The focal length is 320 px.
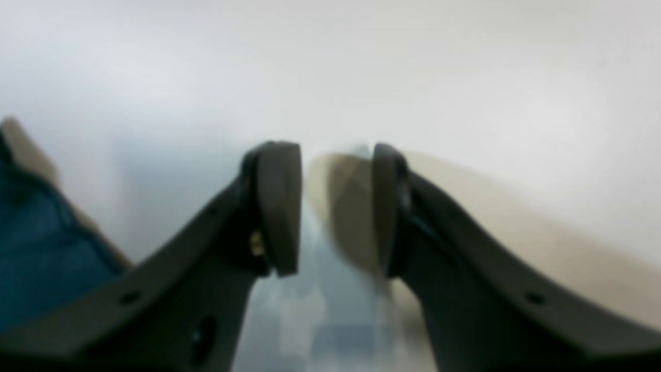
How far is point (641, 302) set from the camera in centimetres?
10.7

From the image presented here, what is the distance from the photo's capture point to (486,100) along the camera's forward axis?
0.348 feet

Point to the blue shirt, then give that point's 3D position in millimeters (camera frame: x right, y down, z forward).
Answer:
(16, 230), at (-145, 20, 146)

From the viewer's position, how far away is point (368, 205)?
0.120 meters

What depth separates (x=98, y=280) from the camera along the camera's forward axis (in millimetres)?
142

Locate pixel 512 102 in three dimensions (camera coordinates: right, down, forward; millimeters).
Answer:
(61, -28, 105)

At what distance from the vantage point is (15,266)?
0.151 m

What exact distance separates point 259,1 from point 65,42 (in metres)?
0.087

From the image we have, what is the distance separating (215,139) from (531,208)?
0.119 m

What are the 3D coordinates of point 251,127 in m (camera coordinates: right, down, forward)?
(-0.030, -0.022, 0.123)

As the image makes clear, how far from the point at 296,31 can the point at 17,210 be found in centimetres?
15.0

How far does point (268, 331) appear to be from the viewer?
13.5cm

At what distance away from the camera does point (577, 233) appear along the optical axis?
4.22 inches

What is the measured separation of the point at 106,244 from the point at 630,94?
20.8 centimetres

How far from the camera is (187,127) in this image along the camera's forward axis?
0.128 metres
